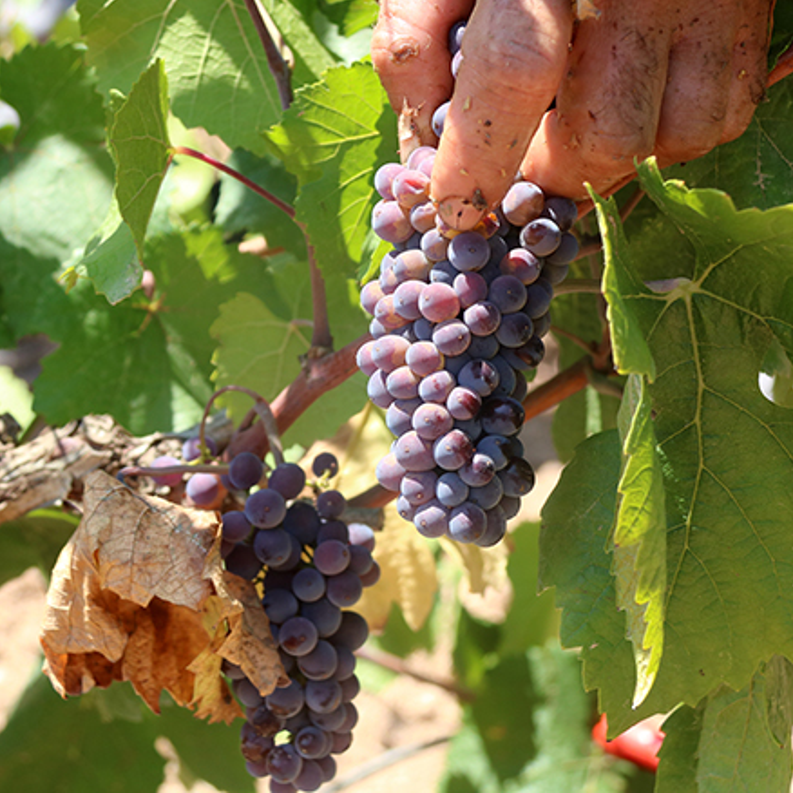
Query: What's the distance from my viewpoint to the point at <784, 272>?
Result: Roughly 39 centimeters.
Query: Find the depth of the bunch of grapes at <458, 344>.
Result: Looks like 38 centimeters.
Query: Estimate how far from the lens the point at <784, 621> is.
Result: The camera is 41 centimeters from the point at <784, 621>.
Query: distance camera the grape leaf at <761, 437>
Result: Looks like 42 centimeters.
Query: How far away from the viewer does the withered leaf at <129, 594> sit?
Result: Roughly 45 centimeters from the viewpoint.
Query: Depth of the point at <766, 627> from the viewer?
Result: Roughly 41 centimeters.
